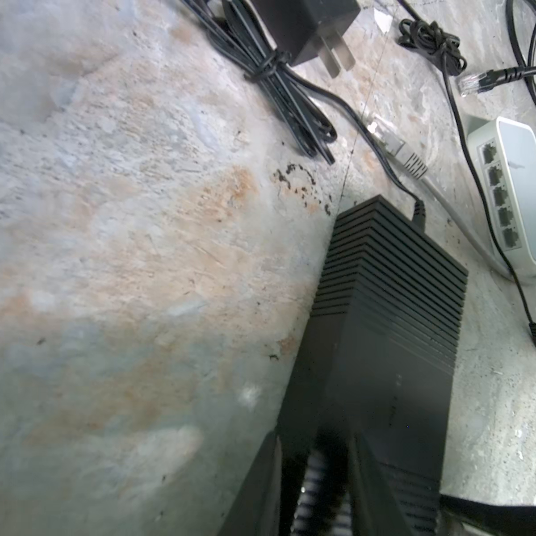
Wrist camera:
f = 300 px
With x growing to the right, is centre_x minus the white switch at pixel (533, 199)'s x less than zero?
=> Yes.
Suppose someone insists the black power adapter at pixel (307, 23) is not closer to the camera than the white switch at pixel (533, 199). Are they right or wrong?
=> Wrong.
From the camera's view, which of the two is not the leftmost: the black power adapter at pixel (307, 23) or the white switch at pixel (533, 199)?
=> The white switch.
